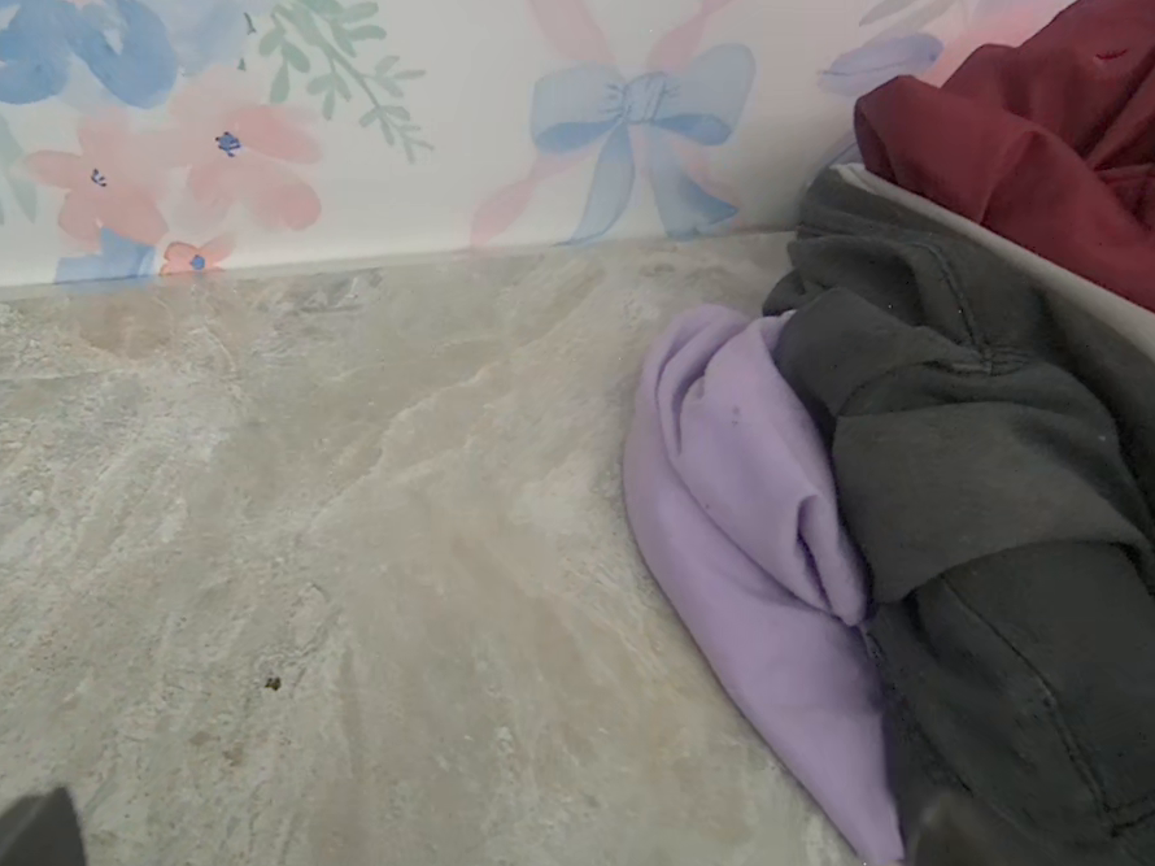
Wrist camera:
(1) Quick check: is the lavender cloth seen at column 752, row 560 less than 5 cm wide?
(a) Yes
(b) No
Solution: b
(2) which way does the maroon garment seen at column 1089, row 133 need to move to get to the lavender cloth seen at column 752, row 560? left or right?
(a) right
(b) left
Solution: b
(3) For reaching the maroon garment seen at column 1089, row 133, does the lavender cloth seen at column 752, row 560 go up or down in the picture?
(a) down
(b) up
Solution: b
